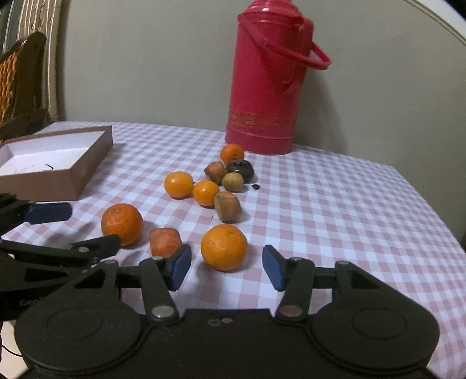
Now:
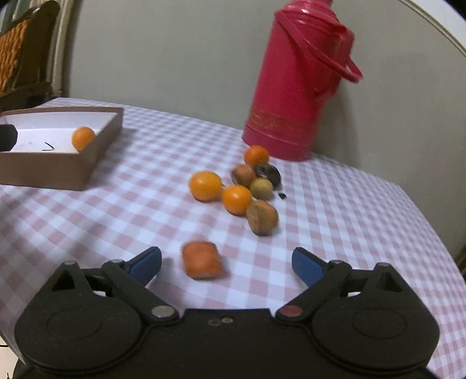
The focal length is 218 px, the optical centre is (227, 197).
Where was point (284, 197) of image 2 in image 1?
[258, 187]
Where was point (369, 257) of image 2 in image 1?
[345, 237]
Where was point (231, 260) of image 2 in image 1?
[196, 244]
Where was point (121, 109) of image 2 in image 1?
[110, 127]
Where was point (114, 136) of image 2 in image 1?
[106, 151]
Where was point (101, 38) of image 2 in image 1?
[88, 62]
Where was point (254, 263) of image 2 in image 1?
hidden
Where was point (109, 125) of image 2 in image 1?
[97, 142]
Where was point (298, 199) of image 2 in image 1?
[273, 188]
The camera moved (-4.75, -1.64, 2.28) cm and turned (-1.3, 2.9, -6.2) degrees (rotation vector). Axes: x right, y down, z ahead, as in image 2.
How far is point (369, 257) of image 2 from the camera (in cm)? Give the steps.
Match in image 1: (345, 237)
Lens distortion: too large to triangulate
Estimated depth ~ 21.4 cm
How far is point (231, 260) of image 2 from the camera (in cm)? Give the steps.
Match in image 1: (196, 244)
Lens distortion: small
Corrected for the turn = (196, 244) rotated by (1.3, -2.9, 6.2) degrees = (180, 235)
Shift in x = 180 - 231 = -51 px
Pixels from centre = 180 - 227 = -47 px
Depth = (focal length * move right - pixels from centre * move ahead) / shift = (218 * (-4.75) - (-47) * 2.28) / (-51) = (-1035.5 - (-107.16)) / (-51) = -928.34 / (-51) = 18.2 cm
